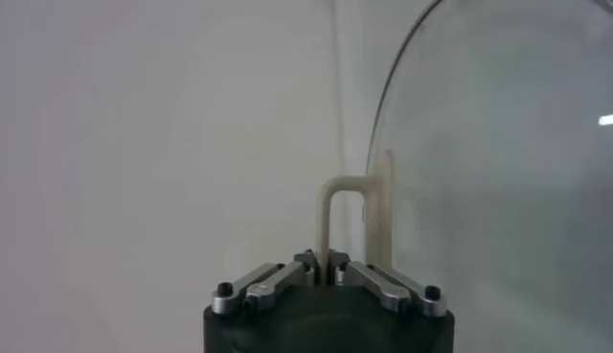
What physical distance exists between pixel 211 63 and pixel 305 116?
17.8 cm

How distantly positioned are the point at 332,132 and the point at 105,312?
1.556ft

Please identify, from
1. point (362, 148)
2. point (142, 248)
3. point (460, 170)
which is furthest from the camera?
point (142, 248)

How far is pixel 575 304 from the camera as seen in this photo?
0.469ft

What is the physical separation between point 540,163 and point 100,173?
1.887ft

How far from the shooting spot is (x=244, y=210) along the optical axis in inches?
20.56

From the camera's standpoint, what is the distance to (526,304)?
0.171 metres

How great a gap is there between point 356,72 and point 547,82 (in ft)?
1.148

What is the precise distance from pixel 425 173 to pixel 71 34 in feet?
1.896

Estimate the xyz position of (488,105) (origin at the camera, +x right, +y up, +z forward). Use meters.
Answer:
(0.109, 0.043, 0.189)

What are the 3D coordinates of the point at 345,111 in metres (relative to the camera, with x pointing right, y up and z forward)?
(0.062, 0.111, 0.529)

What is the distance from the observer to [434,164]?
0.258 m

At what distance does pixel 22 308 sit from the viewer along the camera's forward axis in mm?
501

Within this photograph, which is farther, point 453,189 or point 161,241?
point 161,241

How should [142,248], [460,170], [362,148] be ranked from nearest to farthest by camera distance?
[460,170] → [362,148] → [142,248]

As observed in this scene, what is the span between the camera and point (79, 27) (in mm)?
500

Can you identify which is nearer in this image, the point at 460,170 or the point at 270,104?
the point at 460,170

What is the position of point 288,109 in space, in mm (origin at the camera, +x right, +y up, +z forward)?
(-32, 113, 526)

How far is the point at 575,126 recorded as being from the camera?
0.448ft

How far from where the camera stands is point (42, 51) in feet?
1.640

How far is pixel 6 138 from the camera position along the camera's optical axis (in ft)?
1.653

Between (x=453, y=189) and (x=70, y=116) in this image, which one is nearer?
(x=453, y=189)
